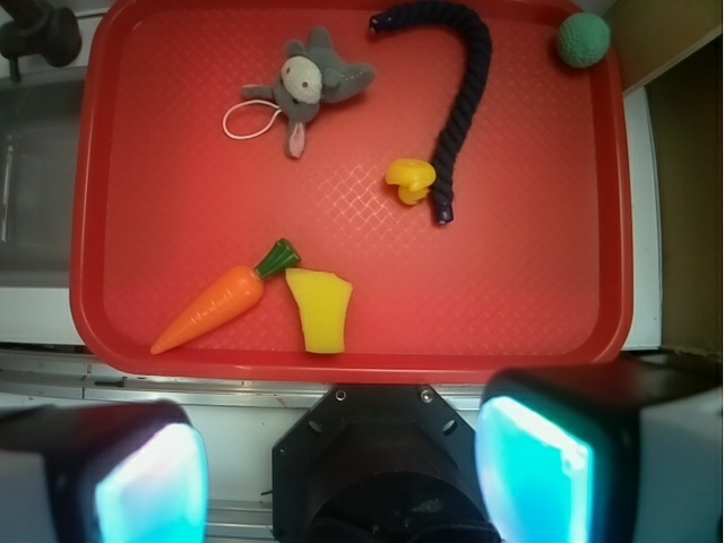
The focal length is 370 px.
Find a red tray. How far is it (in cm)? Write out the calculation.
Pixel: (113, 137)
Endpoints: (76, 192), (629, 192)
Size in pixels = 629 - 76 = 553 px
Real size ~ 43.2 cm
Depth = focal length * real size / size in pixels = 370 * 43.2 / 553 = 28.9 cm
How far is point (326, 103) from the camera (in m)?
0.297
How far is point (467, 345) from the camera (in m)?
0.290
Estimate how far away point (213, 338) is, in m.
0.277
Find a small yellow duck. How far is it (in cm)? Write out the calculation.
Pixel: (411, 179)
Endpoints: (397, 159), (426, 196)
Size in pixels = sqrt((426 - 397)**2 + (196 - 159)**2) = 47 px
Real size ~ 3.5 cm
Depth = focal length * real size / size in pixels = 370 * 3.5 / 47 = 27.6 cm
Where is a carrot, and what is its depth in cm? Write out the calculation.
Pixel: (214, 298)
Endpoints: (151, 348), (296, 252)
Size in pixels = sqrt((296 - 151)**2 + (348 - 252)**2) = 174 px
Real size ~ 12.6 cm
Depth = focal length * real size / size in pixels = 370 * 12.6 / 174 = 26.8 cm
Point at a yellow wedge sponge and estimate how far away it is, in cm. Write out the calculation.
Pixel: (317, 310)
Endpoints: (319, 272), (319, 353)
Size in pixels = 353 - 272 = 81 px
Real size ~ 5.6 cm
Depth = focal length * real size / size in pixels = 370 * 5.6 / 81 = 25.6 cm
